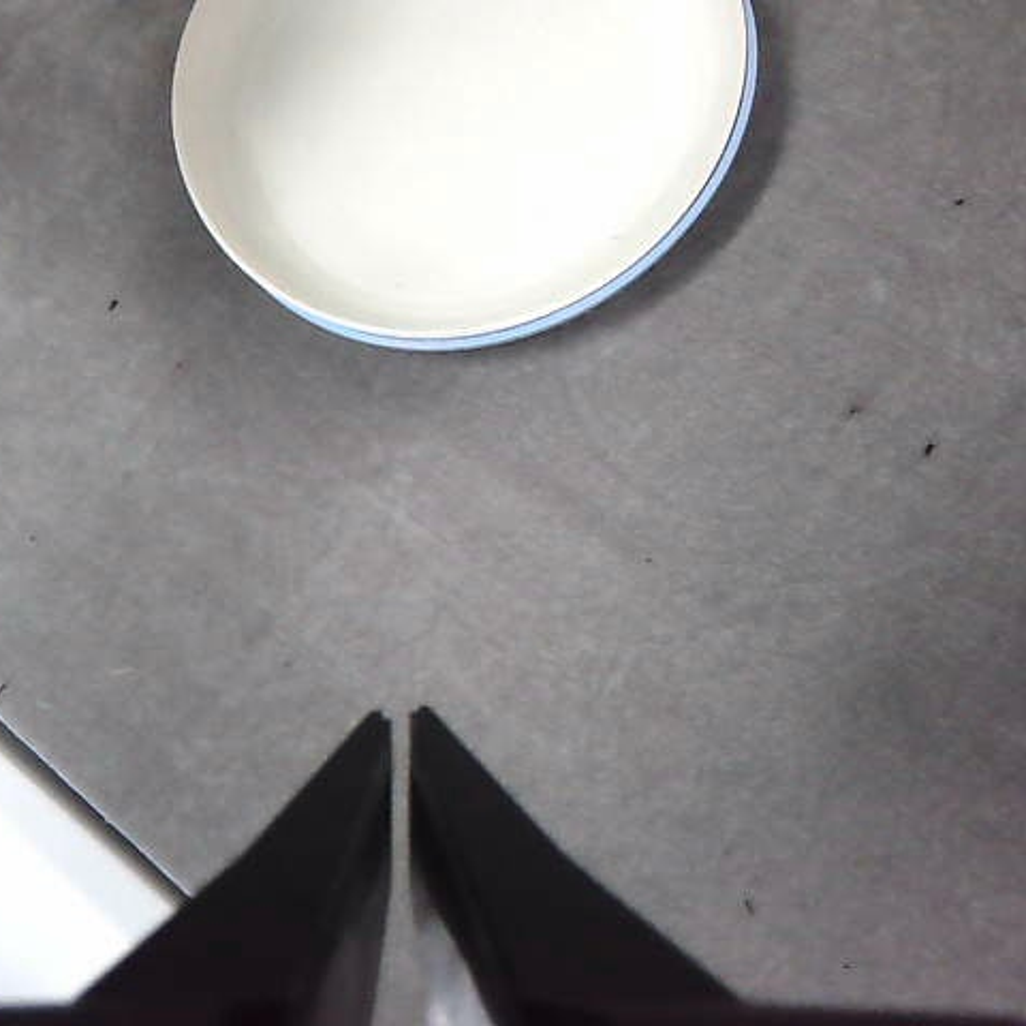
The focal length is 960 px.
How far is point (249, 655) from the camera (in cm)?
33.9
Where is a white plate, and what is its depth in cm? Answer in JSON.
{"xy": [432, 172], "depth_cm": 36.2}
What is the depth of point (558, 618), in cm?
31.4
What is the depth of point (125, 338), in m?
0.387
